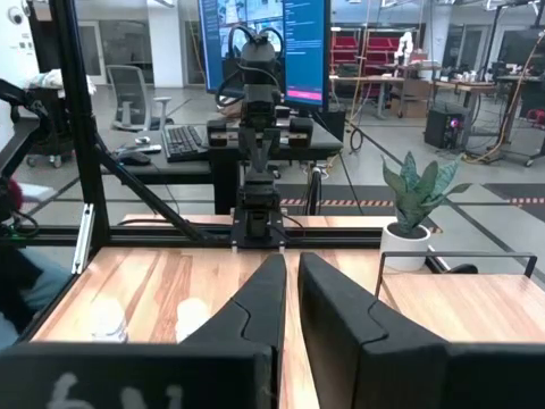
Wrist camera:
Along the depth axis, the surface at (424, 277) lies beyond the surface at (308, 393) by 26.7 cm.
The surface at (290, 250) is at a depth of 89.9 cm.
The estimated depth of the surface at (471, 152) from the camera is 479.7 cm.
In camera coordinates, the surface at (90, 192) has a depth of 81.7 cm.
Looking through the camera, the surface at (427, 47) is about 488.6 cm away.
